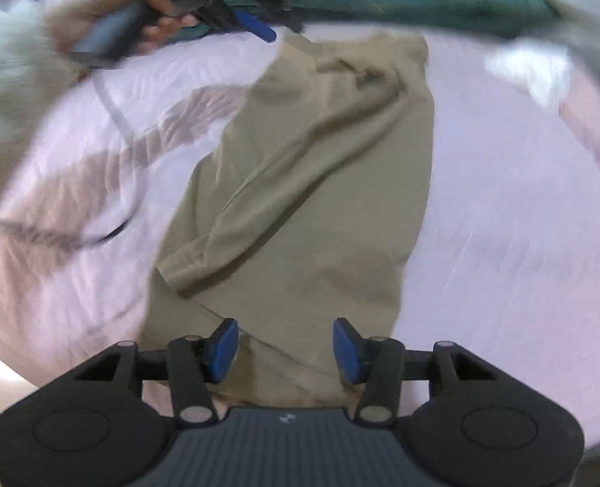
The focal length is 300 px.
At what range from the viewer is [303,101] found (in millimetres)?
320

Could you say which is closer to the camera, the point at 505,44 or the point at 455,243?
the point at 455,243

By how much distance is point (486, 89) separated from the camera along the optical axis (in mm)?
371

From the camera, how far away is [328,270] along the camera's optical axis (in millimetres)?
191

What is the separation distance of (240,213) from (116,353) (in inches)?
5.97

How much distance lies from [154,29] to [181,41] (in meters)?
0.581

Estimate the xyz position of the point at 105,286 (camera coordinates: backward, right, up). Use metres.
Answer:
(-0.202, -0.152, -0.034)

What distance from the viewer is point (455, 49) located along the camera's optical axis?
491 millimetres

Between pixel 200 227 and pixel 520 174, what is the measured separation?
306 mm

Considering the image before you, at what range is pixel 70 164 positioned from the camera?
0.311m

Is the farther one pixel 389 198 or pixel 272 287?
pixel 389 198

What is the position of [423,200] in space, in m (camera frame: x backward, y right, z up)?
(-0.223, 0.096, 0.034)

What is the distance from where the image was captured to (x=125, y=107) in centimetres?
40.0

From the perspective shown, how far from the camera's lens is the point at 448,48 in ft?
1.624

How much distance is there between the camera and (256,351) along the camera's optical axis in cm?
15.1

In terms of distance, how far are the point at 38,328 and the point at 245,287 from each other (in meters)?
0.189

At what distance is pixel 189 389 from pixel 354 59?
1.572 ft

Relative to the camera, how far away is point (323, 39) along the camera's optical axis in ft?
1.690

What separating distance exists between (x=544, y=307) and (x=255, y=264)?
21.5 cm

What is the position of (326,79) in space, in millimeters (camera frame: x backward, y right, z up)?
(-357, 36, 215)

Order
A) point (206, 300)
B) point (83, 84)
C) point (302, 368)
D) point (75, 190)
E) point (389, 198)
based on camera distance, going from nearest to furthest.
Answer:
point (302, 368), point (206, 300), point (389, 198), point (75, 190), point (83, 84)

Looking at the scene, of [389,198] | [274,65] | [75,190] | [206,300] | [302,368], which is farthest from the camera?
[274,65]

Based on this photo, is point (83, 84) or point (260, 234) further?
point (83, 84)
